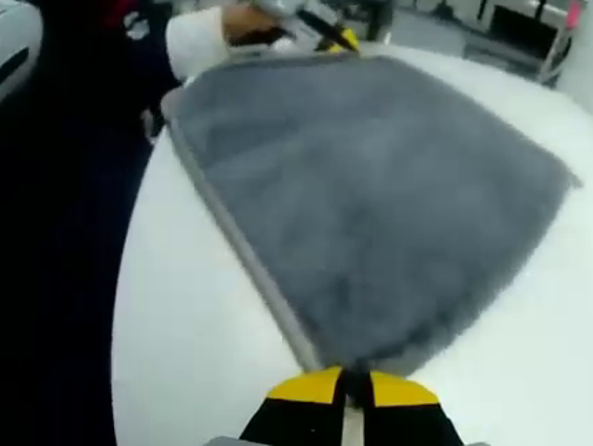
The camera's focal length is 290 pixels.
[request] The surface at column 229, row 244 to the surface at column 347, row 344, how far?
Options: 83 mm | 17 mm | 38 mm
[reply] 83 mm
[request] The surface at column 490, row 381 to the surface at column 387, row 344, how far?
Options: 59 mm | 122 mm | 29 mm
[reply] 59 mm
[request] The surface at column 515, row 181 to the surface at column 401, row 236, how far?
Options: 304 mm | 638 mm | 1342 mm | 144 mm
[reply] 144 mm
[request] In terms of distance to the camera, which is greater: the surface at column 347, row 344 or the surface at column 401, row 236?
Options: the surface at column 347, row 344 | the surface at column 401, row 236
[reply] the surface at column 401, row 236
